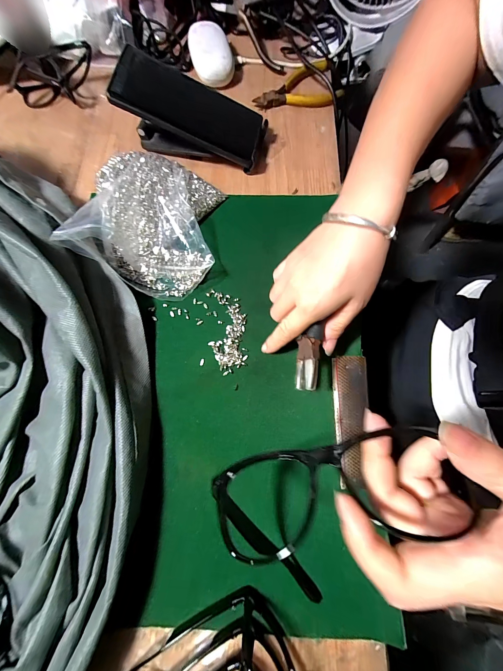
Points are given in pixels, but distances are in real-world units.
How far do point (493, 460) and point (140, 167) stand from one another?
0.381 m

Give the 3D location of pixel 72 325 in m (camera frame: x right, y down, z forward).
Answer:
(-0.148, -0.008, 0.223)

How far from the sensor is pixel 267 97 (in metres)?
0.363

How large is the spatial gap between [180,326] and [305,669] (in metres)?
0.304

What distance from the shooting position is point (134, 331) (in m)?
0.268

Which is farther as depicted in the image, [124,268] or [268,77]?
[268,77]

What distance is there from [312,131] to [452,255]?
49.40 inches

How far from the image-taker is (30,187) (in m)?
0.278

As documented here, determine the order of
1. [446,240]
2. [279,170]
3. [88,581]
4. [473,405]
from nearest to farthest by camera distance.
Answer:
[88,581] < [473,405] < [279,170] < [446,240]

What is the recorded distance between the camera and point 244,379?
270 mm

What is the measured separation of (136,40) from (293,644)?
0.703 metres

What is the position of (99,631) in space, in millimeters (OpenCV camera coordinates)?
(-107, 207, 189)

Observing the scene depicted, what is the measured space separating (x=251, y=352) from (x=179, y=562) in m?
0.191

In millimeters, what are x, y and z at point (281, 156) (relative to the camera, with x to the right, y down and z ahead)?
(38, -232, 348)

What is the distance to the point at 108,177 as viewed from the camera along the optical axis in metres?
0.294

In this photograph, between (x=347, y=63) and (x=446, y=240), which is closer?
(x=347, y=63)

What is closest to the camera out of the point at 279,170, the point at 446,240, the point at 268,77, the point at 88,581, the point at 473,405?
the point at 88,581

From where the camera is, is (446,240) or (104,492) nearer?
(104,492)

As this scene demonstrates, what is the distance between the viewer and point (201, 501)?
0.788 feet

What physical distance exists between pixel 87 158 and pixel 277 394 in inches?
15.19

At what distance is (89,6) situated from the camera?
0.352 metres

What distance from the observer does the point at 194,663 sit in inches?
8.17

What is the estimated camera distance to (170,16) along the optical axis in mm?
407
